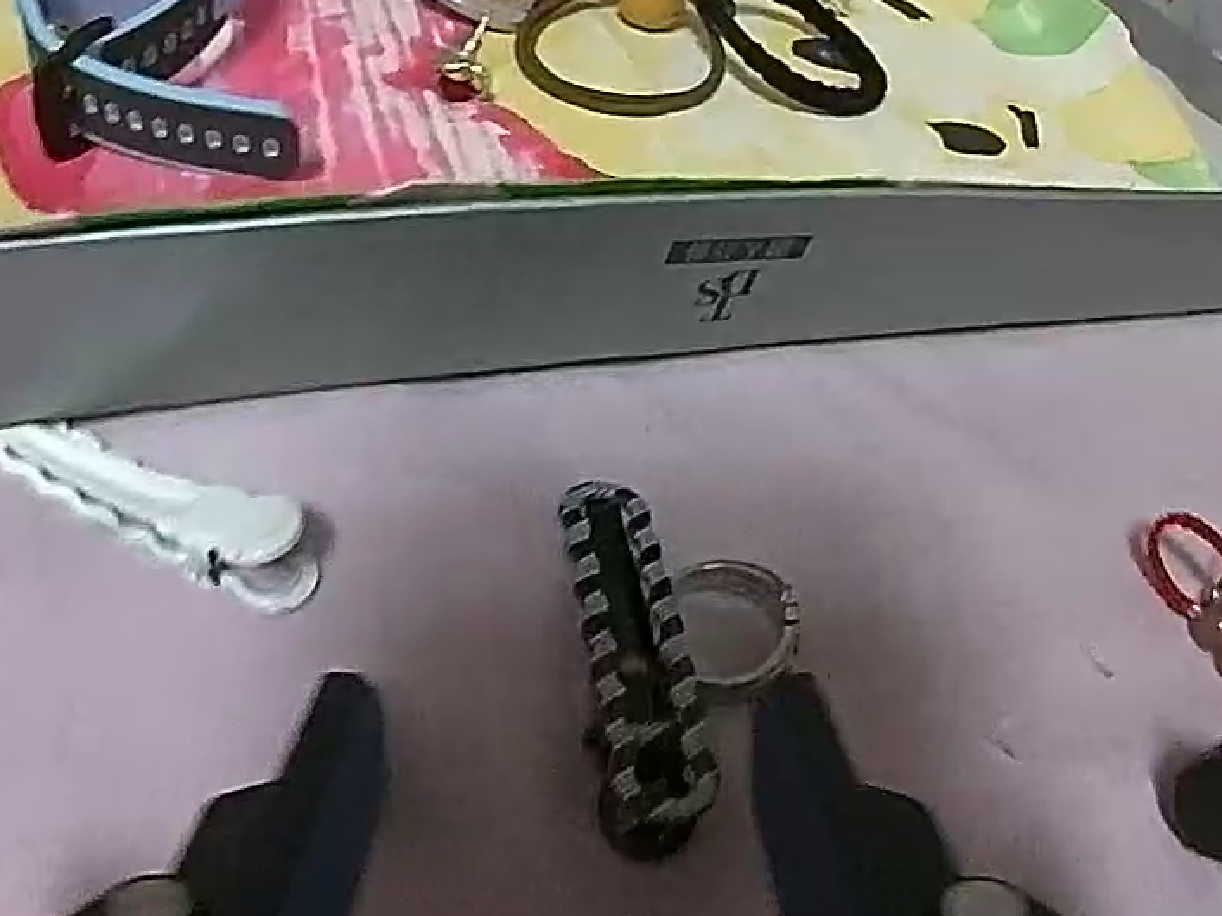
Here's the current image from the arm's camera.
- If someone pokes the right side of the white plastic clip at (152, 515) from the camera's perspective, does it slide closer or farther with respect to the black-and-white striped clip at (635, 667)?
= farther
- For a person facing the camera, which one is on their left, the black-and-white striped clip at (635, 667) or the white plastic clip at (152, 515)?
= the black-and-white striped clip
